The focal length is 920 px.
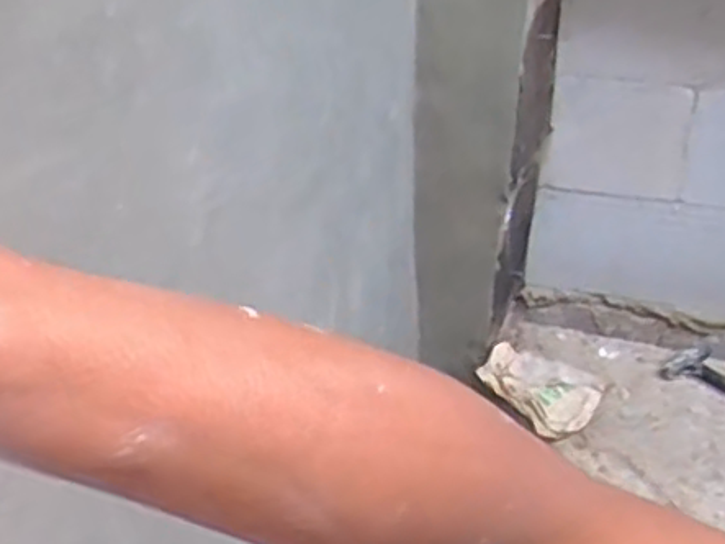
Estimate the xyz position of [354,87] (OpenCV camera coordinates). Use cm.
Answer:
(-0.9, -20.8, 103.9)

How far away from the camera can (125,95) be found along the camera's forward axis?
0.581m

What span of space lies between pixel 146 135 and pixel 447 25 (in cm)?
70.3

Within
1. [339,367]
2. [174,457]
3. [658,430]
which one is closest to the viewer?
[174,457]

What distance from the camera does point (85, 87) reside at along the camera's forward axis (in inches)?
21.39

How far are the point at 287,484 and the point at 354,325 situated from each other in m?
0.860

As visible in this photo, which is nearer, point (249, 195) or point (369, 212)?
point (249, 195)

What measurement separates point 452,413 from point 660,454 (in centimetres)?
103.3

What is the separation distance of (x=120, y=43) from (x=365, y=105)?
55.2cm

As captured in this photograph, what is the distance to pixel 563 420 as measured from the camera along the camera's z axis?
1327 mm

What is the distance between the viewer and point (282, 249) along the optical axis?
0.880 metres

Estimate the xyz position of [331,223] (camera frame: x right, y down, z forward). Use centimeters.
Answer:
(-3.4, -5.4, 102.2)

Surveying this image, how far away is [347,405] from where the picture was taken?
0.287 meters

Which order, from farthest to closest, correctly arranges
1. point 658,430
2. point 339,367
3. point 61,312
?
point 658,430, point 339,367, point 61,312

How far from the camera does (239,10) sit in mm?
716

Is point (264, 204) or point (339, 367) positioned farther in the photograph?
point (264, 204)

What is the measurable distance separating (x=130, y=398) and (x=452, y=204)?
1.086 m

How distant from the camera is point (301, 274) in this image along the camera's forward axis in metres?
0.940

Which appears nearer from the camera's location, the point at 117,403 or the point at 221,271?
the point at 117,403

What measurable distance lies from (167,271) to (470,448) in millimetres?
380

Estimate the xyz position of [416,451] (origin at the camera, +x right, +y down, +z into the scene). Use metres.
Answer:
(0.017, 0.058, 0.296)

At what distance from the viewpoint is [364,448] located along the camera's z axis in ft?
0.935

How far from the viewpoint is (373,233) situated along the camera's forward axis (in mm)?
1196
